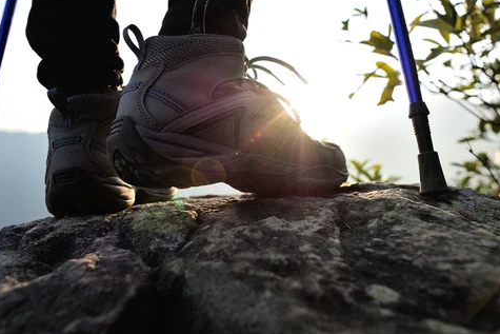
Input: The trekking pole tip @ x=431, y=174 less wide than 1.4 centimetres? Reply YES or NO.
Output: NO
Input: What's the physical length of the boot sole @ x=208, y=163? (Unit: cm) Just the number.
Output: 23.7
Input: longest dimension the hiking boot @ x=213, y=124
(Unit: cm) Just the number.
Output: 24.6
